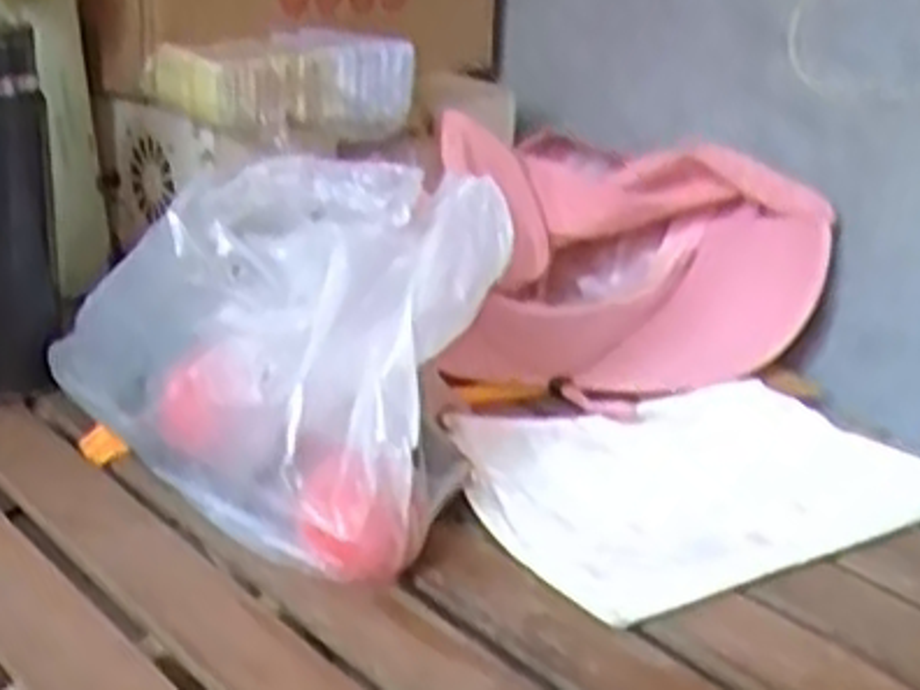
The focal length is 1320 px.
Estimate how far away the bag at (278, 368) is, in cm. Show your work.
Edges: (55, 377), (504, 202)
Real size ~ 30.2 cm
Apparent size = sqrt((504 - 55)**2 + (377 - 202)**2) = 482 px
Distance = focal length * real size / apparent size = 1320 * 30.2 / 482 = 82.7 cm
